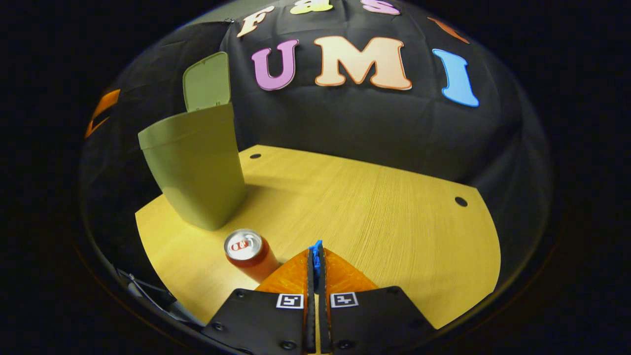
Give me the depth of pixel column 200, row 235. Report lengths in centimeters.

29.2 centimeters.

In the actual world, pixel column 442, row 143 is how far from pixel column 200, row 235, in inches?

32.7 inches.

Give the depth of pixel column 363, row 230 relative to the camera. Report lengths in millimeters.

321 millimeters.

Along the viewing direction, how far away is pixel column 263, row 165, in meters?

0.608 meters.

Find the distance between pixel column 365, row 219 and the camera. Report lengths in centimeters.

35.1 centimeters.

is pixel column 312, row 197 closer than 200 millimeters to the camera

No.

